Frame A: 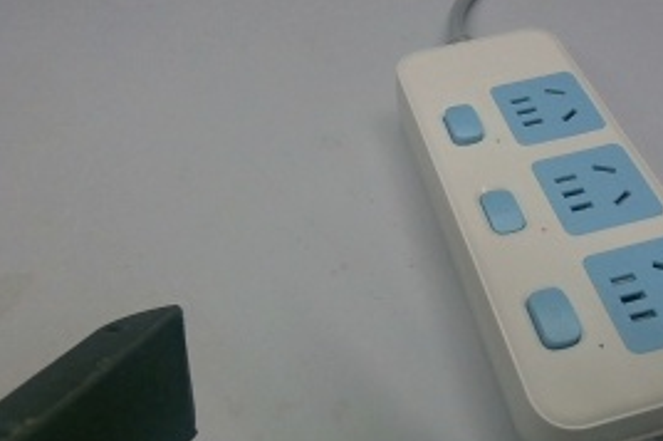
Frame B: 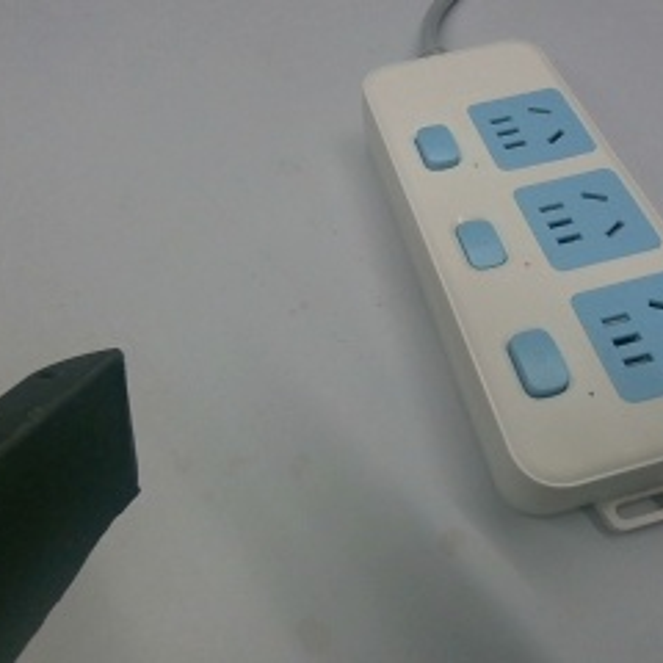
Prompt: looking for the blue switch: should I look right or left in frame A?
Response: Right.

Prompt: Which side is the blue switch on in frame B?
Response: Right.

